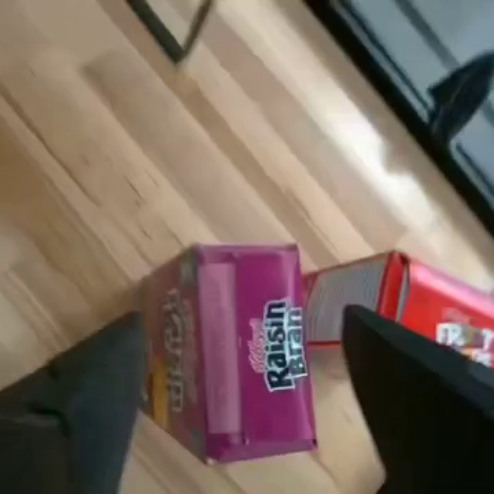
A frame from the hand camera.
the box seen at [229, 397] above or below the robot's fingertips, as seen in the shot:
below
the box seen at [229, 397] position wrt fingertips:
0.2 cm to the left / 4.0 cm down / 2.3 cm forward
